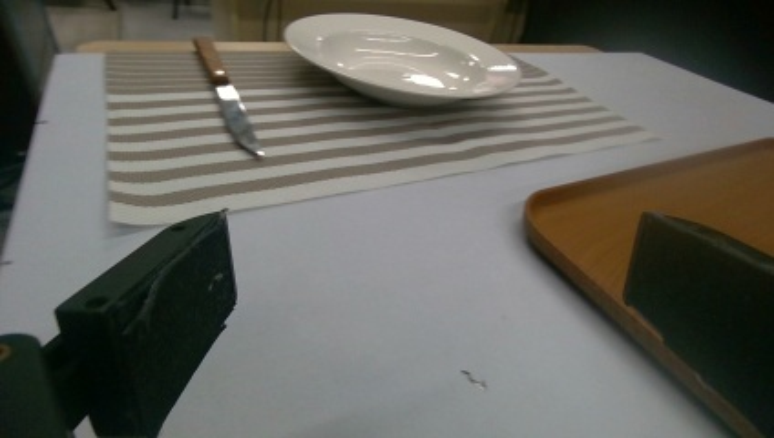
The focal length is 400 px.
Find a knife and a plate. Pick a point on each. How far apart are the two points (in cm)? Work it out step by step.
Knife: pixel (232, 108), depth ≈ 28.3 cm
Plate: pixel (407, 61), depth ≈ 40.4 cm
Difference in the image plane ≈ 15.5 cm
Depth difference = 40.4 − 28.3 = 12.1 cm
Straight-line distance = √(difference in the image plane² + depth difference²) = √(15.5² + 12.1²) = 19.7 cm
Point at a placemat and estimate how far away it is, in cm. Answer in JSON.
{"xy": [347, 143], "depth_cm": 27.3}
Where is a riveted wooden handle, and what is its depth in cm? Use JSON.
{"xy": [205, 46], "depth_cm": 34.5}
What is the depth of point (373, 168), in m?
0.25
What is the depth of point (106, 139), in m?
0.23
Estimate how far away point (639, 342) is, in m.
0.17
